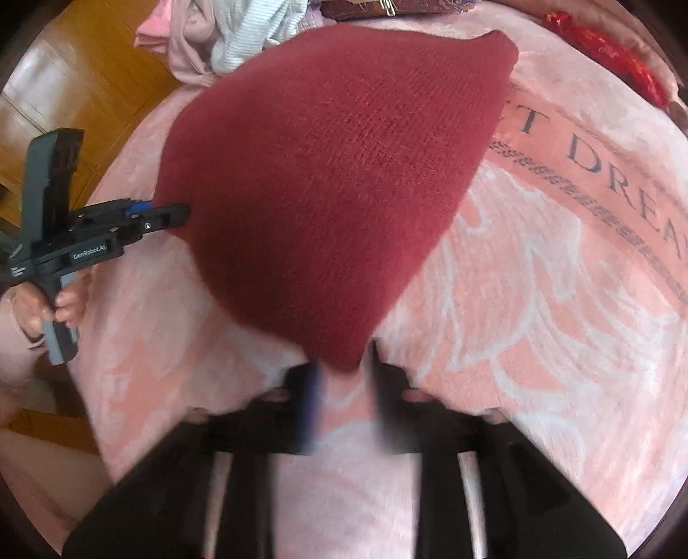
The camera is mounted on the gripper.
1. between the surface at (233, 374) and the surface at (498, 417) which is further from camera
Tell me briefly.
The surface at (233, 374) is farther.
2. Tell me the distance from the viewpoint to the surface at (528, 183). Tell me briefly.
Somewhere near 13.5 cm.
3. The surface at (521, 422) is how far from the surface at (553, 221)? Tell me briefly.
Approximately 12.0 cm.
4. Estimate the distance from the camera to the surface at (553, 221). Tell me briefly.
The surface at (553, 221) sits about 12.4 cm away.
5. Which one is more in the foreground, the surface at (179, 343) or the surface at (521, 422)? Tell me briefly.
Looks like the surface at (521, 422).
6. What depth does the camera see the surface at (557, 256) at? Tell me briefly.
Roughly 11.8 cm from the viewpoint.
